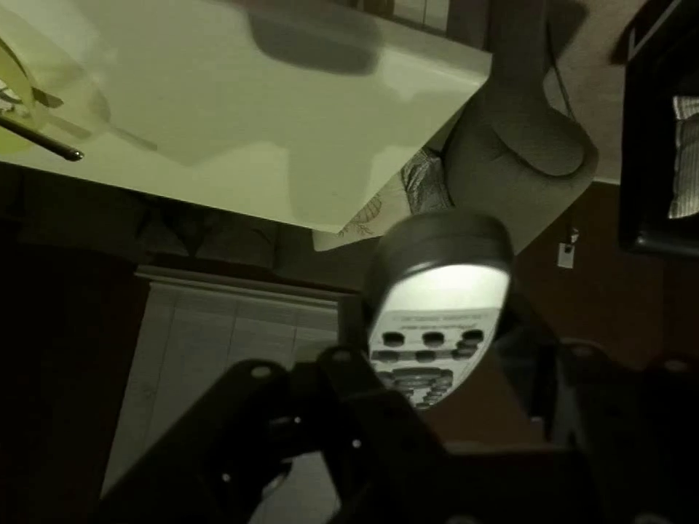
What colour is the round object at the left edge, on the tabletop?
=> It is a yellowish green.
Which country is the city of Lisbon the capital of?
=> Portugal
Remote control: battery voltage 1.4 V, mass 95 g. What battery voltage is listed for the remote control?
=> 1.4 V
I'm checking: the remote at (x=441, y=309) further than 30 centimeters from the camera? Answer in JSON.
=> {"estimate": false}
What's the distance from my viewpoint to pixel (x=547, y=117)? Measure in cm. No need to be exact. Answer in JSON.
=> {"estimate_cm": 149}
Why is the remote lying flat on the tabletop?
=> It isn't; the gripper is holding it.
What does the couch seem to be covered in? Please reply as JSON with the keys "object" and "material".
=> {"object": "couch", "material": "fabric"}
